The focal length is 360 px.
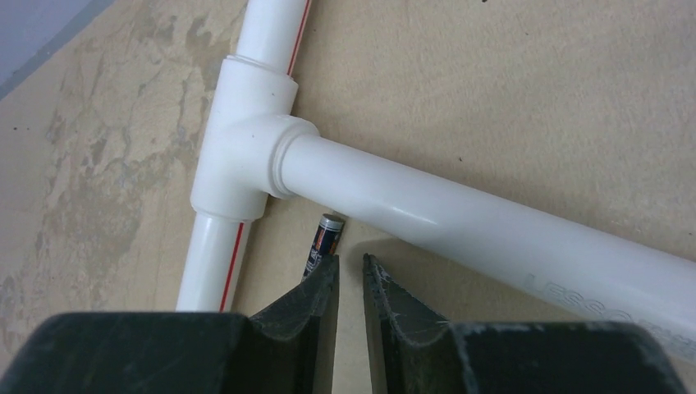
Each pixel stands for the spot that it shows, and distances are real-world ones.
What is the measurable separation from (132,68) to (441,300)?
0.24 m

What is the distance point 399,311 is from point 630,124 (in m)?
0.10

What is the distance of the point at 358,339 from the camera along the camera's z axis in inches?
6.13

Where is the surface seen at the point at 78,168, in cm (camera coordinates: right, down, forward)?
(-20.9, -2.5, 26.6)

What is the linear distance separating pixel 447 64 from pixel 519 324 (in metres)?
0.13

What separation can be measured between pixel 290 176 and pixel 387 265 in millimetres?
55

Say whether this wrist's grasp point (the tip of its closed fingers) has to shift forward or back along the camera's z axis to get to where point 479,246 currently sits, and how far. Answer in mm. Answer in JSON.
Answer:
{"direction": "back", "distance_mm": 42}

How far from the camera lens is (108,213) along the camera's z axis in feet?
0.81

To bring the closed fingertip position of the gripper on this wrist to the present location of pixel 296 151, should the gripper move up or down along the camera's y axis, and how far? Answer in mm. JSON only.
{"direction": "up", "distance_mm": 45}

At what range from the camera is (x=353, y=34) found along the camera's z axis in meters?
0.16

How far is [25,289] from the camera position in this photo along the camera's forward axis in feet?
1.00

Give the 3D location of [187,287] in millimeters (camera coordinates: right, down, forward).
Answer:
(-78, 40, 165)

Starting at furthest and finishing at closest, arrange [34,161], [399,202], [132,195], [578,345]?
[34,161]
[132,195]
[399,202]
[578,345]

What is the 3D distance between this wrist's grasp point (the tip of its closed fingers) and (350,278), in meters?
0.01

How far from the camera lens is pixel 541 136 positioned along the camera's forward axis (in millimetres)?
123

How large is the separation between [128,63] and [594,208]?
277mm

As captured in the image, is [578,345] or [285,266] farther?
[285,266]

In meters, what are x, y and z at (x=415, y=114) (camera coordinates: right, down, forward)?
(0.025, -0.035, 0.144)

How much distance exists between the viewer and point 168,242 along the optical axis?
216 mm

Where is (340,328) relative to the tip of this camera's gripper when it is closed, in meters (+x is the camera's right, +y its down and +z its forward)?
(-0.005, 0.031, 0.012)

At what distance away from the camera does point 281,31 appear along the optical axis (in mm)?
147

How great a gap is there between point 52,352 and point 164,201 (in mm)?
209

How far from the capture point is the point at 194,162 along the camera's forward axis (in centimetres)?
20.6

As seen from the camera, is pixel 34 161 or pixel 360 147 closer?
pixel 360 147

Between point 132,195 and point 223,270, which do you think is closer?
point 223,270

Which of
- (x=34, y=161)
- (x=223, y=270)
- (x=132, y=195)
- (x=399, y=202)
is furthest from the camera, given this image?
(x=34, y=161)

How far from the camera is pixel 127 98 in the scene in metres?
0.24
